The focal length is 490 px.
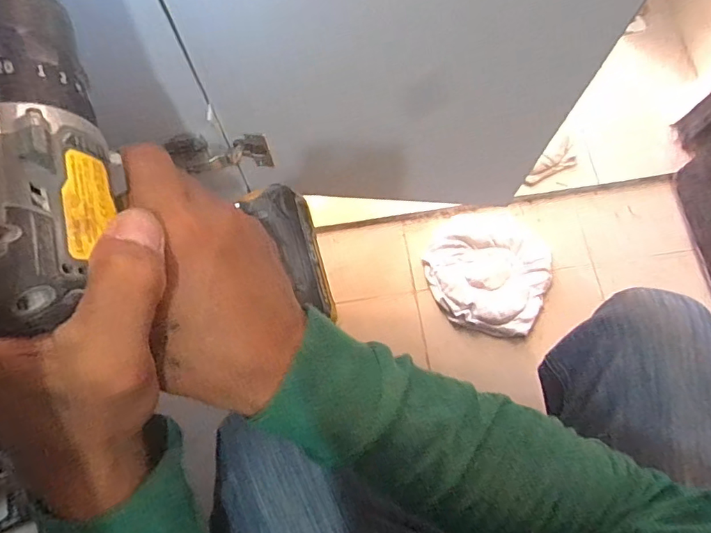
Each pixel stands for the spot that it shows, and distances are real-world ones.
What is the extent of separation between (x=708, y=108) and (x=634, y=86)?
21.0cm

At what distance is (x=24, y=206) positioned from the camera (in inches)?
6.94

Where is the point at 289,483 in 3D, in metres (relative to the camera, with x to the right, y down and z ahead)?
(-0.044, 0.146, 0.333)

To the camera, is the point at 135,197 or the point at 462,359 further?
the point at 462,359

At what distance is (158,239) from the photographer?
19.6 centimetres

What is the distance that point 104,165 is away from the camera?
0.20 meters

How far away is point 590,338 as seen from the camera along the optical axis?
459 millimetres

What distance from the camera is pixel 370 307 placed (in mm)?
791

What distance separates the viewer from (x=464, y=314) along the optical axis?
73.9 centimetres

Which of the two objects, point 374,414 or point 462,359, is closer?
point 374,414

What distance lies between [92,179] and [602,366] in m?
0.43

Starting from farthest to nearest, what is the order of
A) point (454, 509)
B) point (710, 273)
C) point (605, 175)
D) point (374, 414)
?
point (605, 175) → point (710, 273) → point (454, 509) → point (374, 414)

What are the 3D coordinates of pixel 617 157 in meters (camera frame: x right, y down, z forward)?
(0.526, -0.218, 0.954)

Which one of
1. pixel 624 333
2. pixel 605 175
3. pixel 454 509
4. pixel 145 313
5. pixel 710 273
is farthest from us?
pixel 605 175

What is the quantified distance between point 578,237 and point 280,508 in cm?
64.6

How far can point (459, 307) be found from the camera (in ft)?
2.44

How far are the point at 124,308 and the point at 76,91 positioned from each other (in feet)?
0.33

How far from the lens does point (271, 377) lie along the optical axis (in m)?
0.23

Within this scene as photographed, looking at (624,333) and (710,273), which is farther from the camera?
(710,273)

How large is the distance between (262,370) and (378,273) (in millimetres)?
580

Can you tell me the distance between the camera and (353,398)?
24.1cm

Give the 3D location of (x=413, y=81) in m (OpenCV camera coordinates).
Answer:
(0.057, -0.181, 0.476)

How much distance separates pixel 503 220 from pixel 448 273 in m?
0.13
